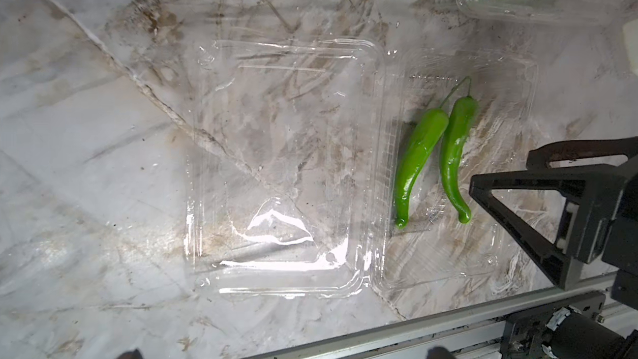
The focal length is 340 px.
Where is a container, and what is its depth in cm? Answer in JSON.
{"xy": [291, 168], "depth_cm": 27.0}
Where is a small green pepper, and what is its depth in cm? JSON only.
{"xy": [463, 111], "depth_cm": 30.2}
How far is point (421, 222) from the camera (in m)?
0.336
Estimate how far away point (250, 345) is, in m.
0.292
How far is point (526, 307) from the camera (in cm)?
43.6
